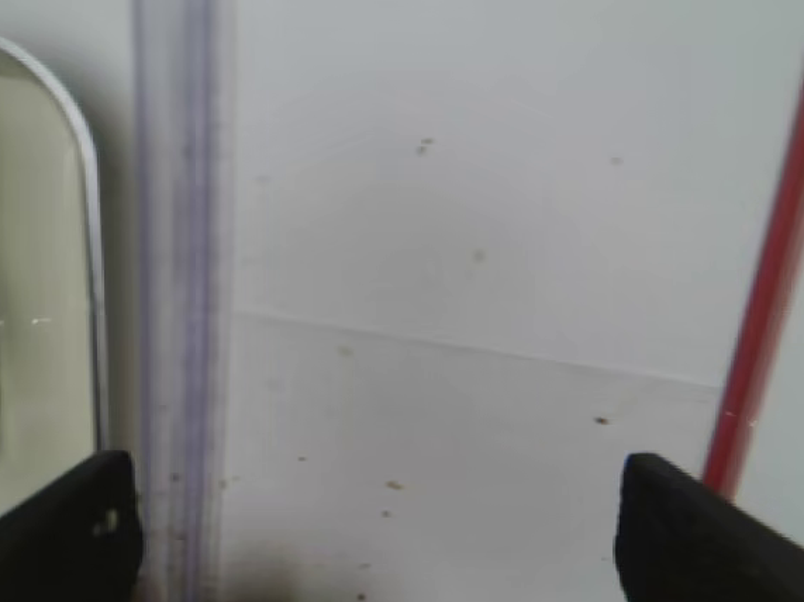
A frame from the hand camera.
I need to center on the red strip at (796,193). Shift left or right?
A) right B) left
A
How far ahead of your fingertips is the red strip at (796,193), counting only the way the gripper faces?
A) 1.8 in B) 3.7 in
B
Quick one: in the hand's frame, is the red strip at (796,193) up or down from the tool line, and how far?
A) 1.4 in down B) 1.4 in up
B
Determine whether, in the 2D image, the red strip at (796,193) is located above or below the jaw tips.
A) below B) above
B
